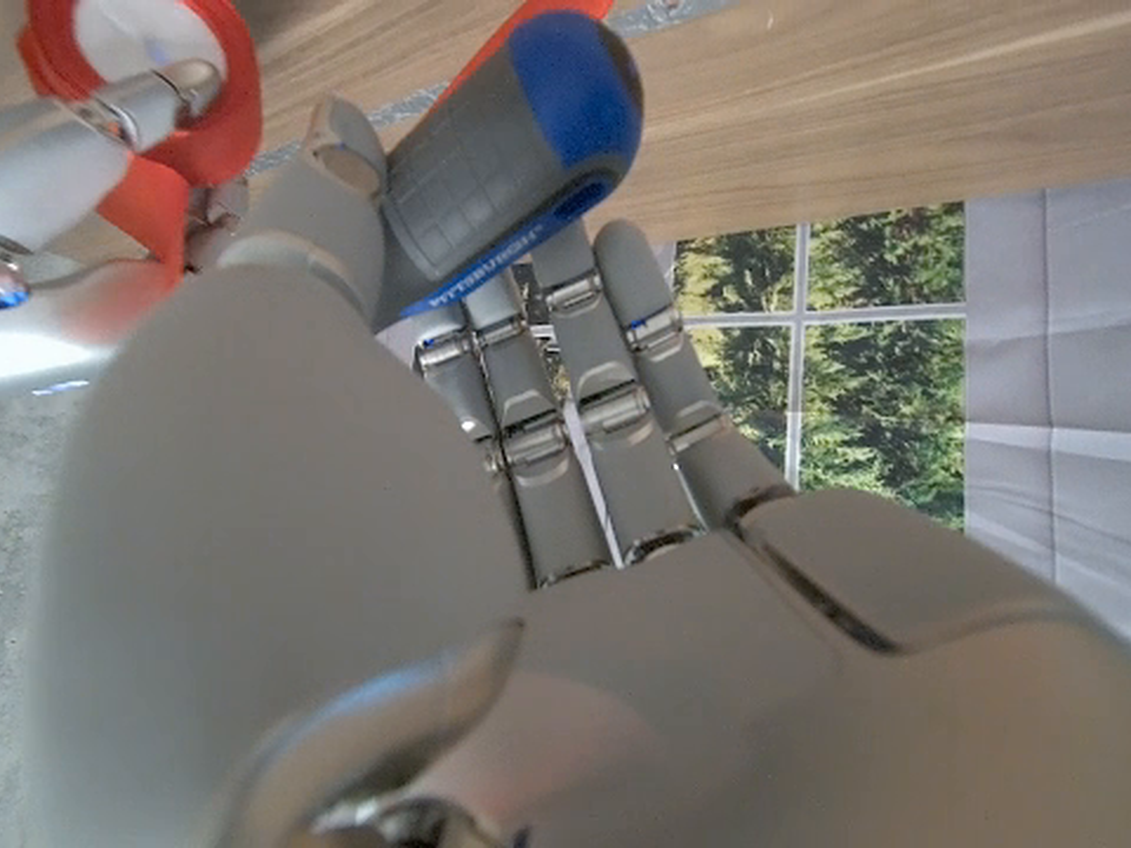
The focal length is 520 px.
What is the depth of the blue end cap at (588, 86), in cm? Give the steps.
Physical span ≈ 2.1 cm
Endpoints: (532, 111), (634, 67)
Span in pixels = √((634 - 532)² + (111 - 67)²) = 111 px
Depth = focal length × physical span / span in pixels = 520 × 2.1 / 111 = 9.8 cm
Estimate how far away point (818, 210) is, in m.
0.46
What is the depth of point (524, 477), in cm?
12.7
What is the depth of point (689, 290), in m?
0.53
